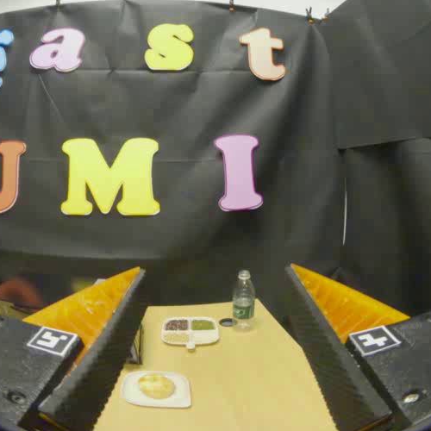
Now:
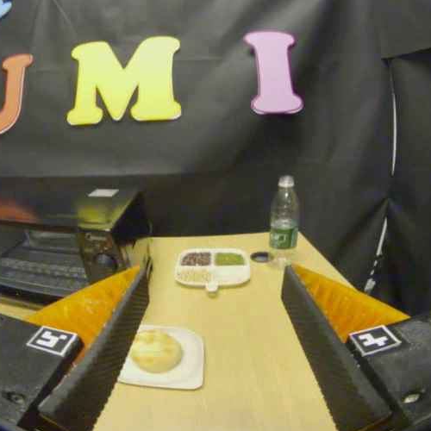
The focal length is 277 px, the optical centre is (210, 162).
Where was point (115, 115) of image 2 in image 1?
[103, 209]
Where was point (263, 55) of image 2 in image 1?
[230, 159]
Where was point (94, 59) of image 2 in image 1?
[83, 155]
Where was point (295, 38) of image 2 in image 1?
[259, 139]
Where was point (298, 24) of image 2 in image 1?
[264, 121]
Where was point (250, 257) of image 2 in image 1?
[218, 322]
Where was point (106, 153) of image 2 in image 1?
[96, 240]
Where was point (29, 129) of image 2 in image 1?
[26, 212]
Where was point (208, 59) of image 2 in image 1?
[183, 160]
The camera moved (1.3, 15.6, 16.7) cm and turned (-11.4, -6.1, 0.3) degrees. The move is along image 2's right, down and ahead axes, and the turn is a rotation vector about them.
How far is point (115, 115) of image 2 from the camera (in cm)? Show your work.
Match in image 1: (103, 209)
Lens distortion: too large to triangulate
Depth ≈ 79.1 cm
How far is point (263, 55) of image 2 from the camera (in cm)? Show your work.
Match in image 1: (230, 159)
Lens distortion: too large to triangulate
Depth ≈ 80.8 cm
